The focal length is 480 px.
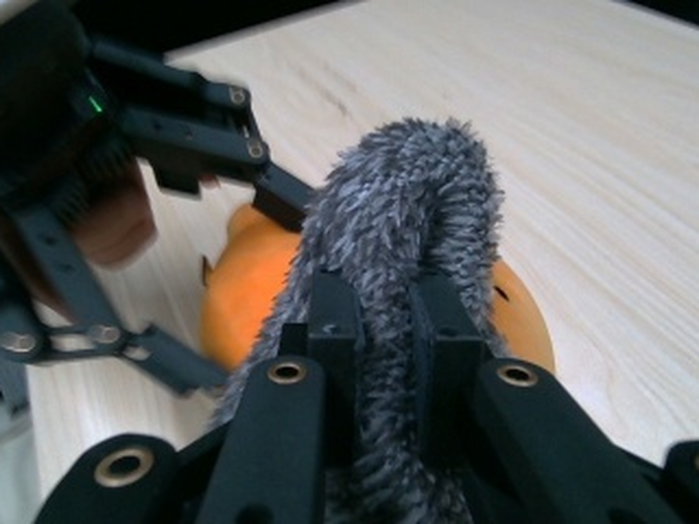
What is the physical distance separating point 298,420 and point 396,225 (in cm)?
4.8

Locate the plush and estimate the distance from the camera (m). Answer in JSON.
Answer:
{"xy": [241, 300], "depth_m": 0.147}

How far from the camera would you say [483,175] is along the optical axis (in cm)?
11.4

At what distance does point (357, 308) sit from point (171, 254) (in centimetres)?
23.5

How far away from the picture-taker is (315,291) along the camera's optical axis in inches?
3.41

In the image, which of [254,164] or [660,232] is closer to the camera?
[254,164]

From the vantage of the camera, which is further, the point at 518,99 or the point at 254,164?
the point at 518,99

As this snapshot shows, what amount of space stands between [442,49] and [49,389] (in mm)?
418

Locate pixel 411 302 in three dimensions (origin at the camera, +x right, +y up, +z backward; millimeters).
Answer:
(11, -7, -88)

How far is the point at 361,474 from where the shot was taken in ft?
0.257

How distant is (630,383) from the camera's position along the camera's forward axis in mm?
222

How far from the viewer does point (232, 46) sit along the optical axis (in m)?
0.480

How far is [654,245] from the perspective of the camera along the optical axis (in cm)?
27.6

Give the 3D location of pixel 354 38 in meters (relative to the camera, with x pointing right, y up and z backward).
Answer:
(0.005, 0.226, -0.478)

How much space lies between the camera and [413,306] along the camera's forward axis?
0.085 m

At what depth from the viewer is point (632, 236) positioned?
0.282 meters

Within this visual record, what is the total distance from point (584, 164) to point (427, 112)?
0.403 ft

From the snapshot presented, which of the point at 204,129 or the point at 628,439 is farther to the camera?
the point at 628,439
